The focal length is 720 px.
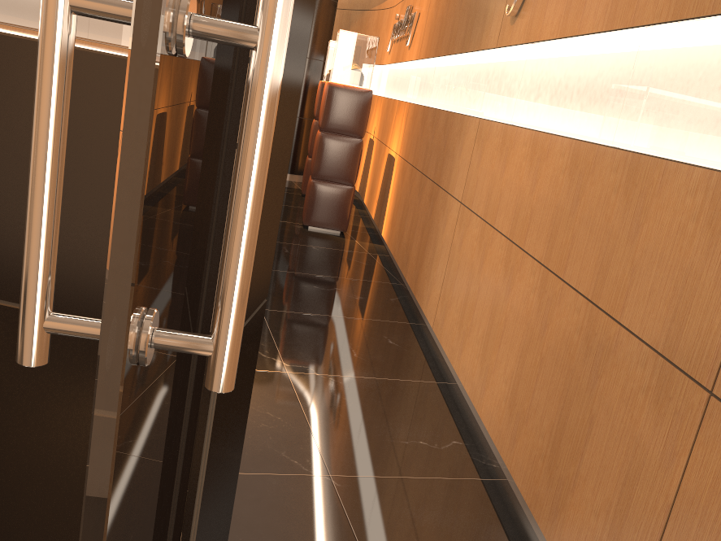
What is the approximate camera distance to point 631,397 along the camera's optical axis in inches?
82.9

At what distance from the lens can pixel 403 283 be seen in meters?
6.06

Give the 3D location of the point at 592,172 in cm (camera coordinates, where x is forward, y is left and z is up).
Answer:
(263, -84, 36)

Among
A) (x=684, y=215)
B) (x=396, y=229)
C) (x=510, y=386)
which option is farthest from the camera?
(x=396, y=229)

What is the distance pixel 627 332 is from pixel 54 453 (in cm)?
162

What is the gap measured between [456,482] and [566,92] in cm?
169

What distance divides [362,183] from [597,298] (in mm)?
7585

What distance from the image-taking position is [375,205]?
822 centimetres

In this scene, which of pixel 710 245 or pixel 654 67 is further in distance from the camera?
pixel 654 67

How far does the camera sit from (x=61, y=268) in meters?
1.42

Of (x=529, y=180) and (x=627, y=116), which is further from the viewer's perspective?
(x=529, y=180)

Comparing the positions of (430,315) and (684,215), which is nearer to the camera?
(684,215)

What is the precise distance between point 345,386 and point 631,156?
1.94m

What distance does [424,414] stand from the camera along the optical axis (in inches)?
141

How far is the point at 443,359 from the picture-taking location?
4.41 metres

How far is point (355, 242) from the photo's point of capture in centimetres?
735

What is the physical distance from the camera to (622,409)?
2.14 metres

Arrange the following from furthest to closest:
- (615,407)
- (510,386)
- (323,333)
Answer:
(323,333), (510,386), (615,407)

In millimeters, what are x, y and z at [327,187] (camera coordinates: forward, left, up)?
(7405, 333, 849)

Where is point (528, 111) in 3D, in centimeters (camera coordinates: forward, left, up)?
(347, -80, 76)

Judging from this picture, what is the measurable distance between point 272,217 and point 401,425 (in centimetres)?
198

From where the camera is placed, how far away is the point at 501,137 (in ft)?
12.5

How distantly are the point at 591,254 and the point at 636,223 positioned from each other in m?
0.29
